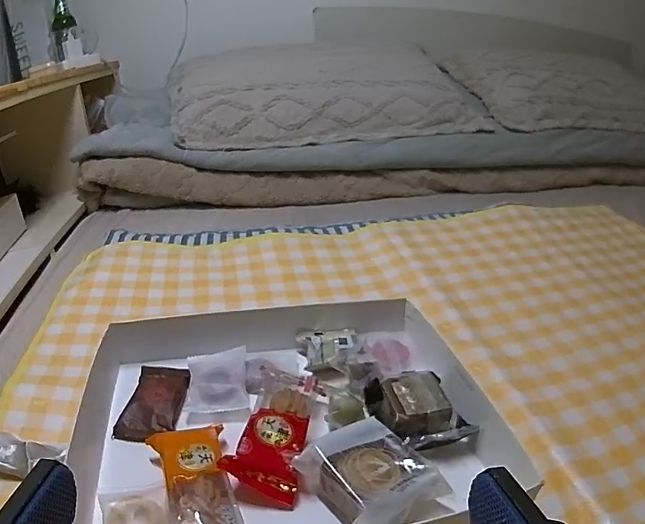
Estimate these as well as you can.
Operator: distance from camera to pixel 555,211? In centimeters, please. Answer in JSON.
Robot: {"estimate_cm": 81.9}
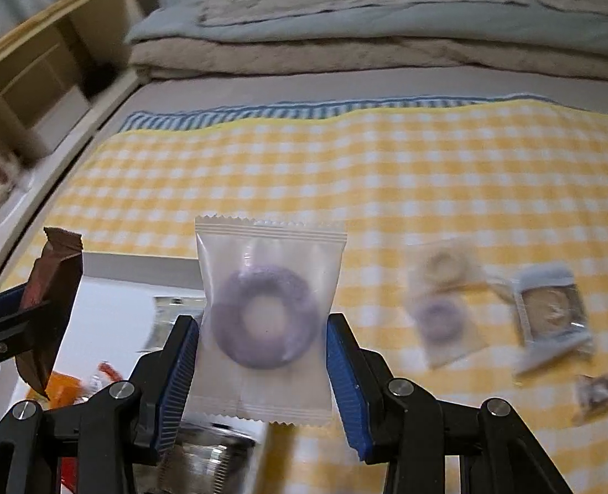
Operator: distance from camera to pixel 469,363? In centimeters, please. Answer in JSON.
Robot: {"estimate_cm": 24.0}
